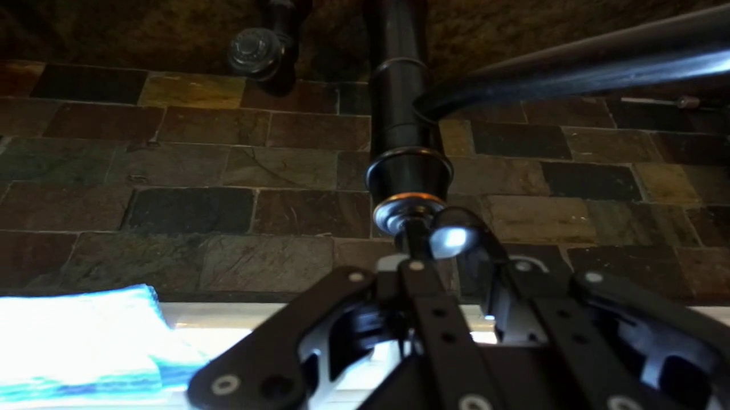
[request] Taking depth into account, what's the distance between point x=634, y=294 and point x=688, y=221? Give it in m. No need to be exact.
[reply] 0.35 m
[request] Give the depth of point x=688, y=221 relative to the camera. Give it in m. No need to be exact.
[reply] 0.39 m
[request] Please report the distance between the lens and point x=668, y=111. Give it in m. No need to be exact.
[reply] 0.47 m
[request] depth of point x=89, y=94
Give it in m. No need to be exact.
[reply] 0.41 m
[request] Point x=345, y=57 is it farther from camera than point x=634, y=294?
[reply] Yes
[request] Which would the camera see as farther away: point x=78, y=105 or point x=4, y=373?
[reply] Point x=78, y=105
